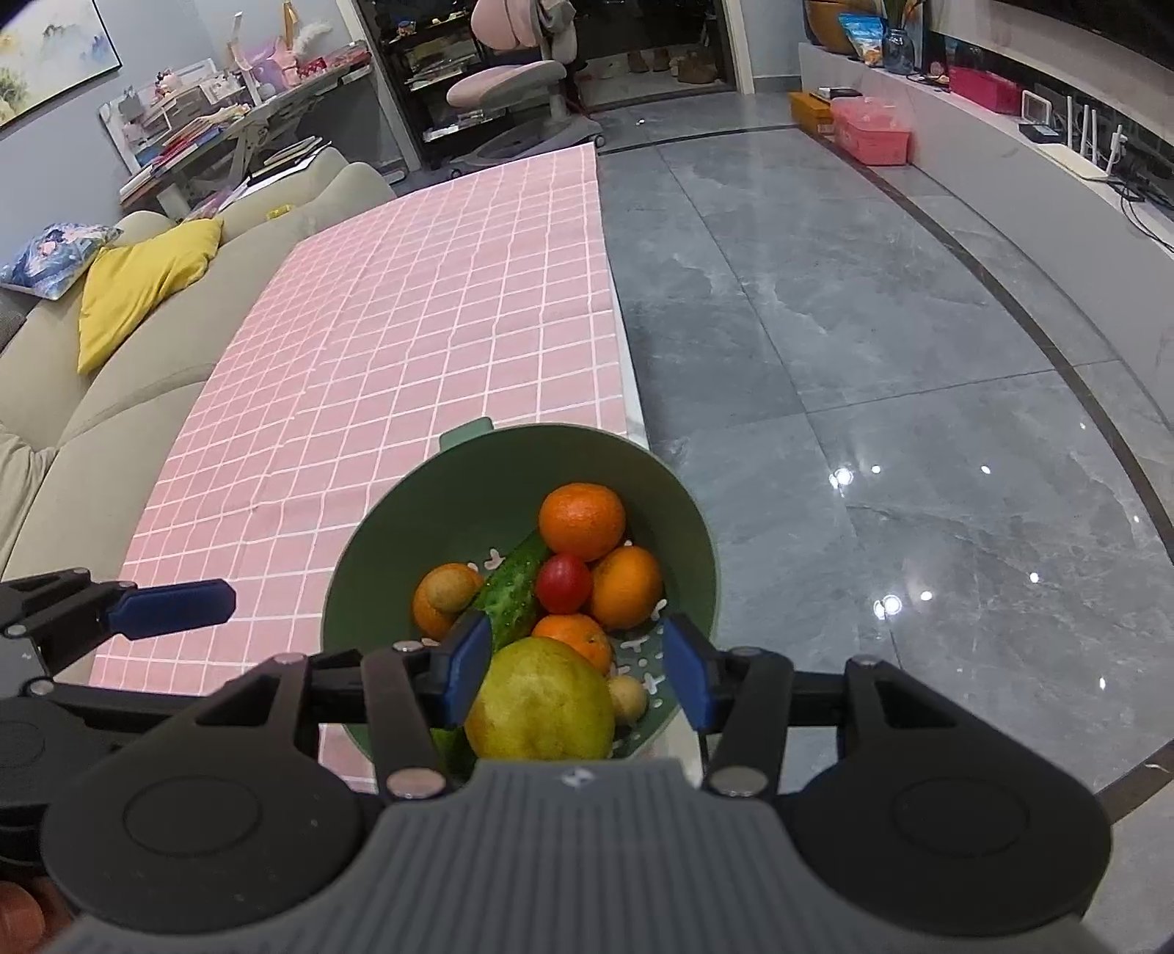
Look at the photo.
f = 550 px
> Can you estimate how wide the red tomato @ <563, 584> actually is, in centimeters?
2.9
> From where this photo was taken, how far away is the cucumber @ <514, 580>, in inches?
11.2
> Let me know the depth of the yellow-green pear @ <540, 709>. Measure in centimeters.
19.9
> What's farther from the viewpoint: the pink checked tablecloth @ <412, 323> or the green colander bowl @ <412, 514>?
pink checked tablecloth
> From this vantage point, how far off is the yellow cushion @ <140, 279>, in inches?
38.2
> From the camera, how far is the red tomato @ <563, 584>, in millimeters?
274
